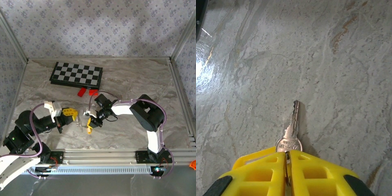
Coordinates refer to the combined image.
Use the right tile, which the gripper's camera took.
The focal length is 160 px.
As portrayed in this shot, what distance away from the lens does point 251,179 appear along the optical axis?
0.225 ft

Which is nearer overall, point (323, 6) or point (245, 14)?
point (323, 6)

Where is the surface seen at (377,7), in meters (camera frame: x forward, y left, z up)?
(0.116, -0.059, 0.065)

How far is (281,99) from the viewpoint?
120 millimetres

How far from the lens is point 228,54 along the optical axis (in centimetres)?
16.1

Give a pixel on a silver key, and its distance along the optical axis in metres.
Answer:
[293, 123], 0.109 metres

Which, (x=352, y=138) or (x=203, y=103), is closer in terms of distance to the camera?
(x=352, y=138)

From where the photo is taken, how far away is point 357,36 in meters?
0.11

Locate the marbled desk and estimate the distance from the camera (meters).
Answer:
(351,61), 0.110 meters

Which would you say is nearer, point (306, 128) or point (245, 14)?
point (306, 128)

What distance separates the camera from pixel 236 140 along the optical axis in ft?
0.40

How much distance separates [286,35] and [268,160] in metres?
0.11

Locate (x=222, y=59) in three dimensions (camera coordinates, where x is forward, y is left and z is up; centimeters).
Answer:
(16.3, 7.6, 4.1)

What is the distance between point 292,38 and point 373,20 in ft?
0.20

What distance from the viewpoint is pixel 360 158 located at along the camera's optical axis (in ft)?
0.29

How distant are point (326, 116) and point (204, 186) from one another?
0.350 ft

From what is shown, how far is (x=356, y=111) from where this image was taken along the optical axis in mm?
97

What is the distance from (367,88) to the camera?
10.0 centimetres

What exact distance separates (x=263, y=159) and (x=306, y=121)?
3.9 centimetres
